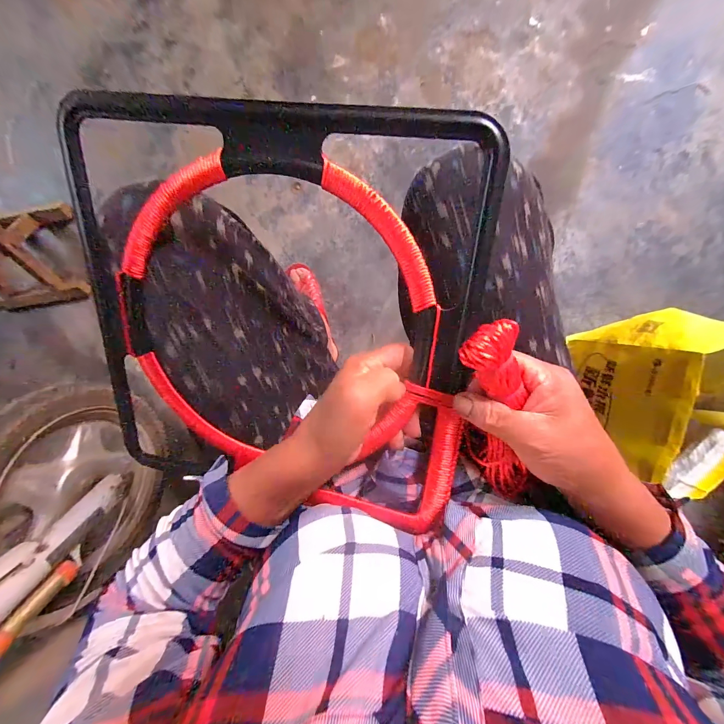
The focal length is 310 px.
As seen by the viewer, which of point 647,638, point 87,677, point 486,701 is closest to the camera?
point 486,701

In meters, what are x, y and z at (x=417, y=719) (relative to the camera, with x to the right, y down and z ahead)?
(0.026, 0.169, 0.147)

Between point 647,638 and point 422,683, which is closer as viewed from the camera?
point 422,683

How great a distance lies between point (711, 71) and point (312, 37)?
777 mm

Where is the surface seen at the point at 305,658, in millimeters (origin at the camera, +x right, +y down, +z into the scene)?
(-32, 167, 174)

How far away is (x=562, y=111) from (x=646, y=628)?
802 millimetres

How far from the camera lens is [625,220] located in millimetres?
629

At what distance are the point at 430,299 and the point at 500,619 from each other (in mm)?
210

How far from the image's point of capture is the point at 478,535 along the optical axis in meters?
0.230

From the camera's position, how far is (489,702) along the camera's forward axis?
0.155 meters

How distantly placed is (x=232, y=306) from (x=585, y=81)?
0.793 meters

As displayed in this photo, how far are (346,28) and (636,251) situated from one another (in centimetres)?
76.4

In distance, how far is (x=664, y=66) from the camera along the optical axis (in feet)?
1.884

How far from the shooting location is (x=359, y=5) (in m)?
0.638

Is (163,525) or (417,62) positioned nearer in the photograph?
(163,525)

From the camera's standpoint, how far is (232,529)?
24.7 cm

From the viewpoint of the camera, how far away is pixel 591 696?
0.155 m

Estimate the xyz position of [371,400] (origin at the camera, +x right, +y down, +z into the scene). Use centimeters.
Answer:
(0.7, 2.7, 21.8)

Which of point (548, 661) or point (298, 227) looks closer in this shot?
point (548, 661)

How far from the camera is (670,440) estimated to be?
0.435 metres

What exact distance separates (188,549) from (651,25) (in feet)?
3.517

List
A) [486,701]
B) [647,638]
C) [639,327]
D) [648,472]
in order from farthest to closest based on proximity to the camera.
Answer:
[639,327] → [648,472] → [647,638] → [486,701]

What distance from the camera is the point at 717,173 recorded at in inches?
23.13
